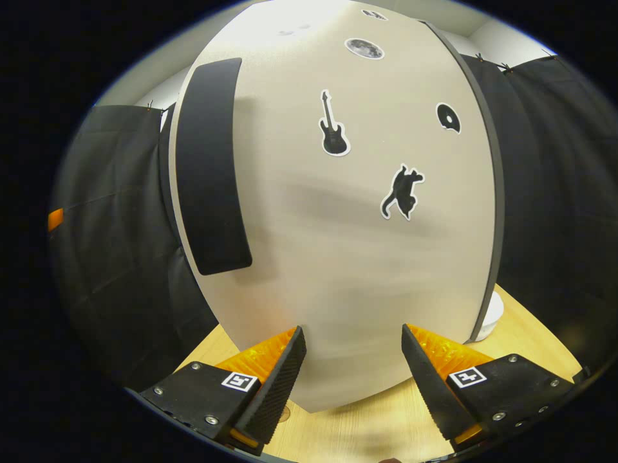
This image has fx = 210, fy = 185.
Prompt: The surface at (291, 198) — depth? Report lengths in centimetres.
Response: 11.2 cm

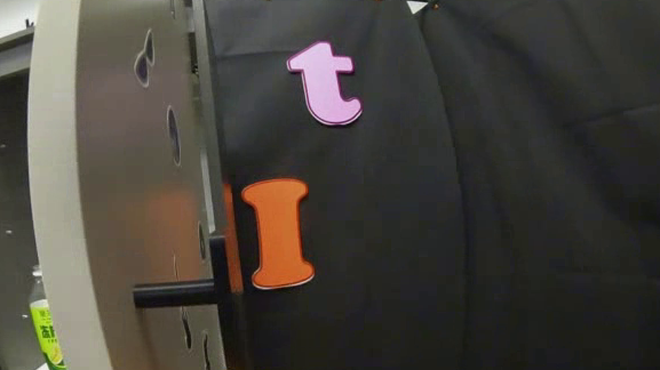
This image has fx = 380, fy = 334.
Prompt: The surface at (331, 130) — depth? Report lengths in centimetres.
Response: 88.4 cm

